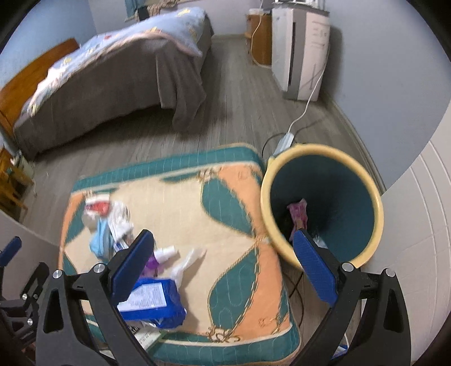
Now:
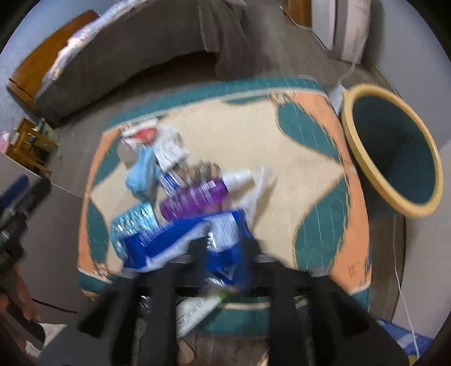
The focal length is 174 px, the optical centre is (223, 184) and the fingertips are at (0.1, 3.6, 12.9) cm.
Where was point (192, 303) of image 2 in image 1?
[141, 335]
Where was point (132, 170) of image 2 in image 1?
[93, 237]
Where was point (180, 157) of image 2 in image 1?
[127, 230]
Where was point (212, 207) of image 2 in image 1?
[150, 272]
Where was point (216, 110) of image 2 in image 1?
[154, 187]
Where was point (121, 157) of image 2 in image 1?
[84, 223]
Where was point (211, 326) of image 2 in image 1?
[157, 354]
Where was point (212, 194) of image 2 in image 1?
[147, 264]
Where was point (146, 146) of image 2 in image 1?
[102, 218]
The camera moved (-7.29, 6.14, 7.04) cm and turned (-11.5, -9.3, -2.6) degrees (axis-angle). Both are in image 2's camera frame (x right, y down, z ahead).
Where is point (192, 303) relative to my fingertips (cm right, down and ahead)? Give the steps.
Match in image 1: (141, 335)
Lens distortion: too large to triangulate
Depth ~ 15.8 cm
Right of the camera ~ -3.5 cm
Down from the camera ~ 13.3 cm
Offset = (right, down, depth) - fingertips = (-3.5, 13.3, 15.8) - (0.1, 3.6, 12.9) = (-3.6, 9.7, 2.9) cm
Would closing now pinch that exact spot? no
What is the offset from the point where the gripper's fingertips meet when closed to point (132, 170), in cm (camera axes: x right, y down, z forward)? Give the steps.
Match in image 1: (93, 237)
Lens distortion: too large to triangulate
Depth ~ 25.2 cm
Right of the camera ~ -14.6 cm
Down from the camera ~ -2.2 cm
Offset = (right, down, depth) - fingertips = (-14.6, -2.2, 25.2) - (0.1, 3.6, 12.9) = (-14.7, -5.8, 12.3) cm
Would closing now pinch that exact spot? no
